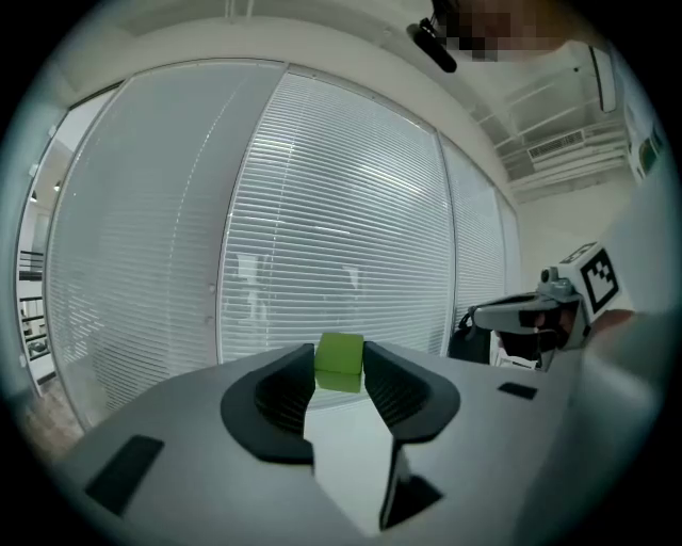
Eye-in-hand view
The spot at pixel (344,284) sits five hundred sixty-seven millimetres from the camera.
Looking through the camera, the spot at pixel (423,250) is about seven hundred thirty millimetres away.
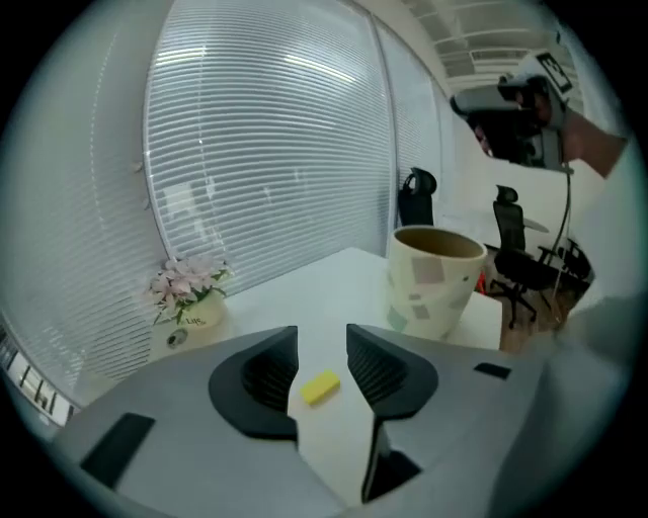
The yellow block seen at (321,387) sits one hundred ninety millimetres from the camera.
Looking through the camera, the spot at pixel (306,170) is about four hundred ninety-five millimetres away.
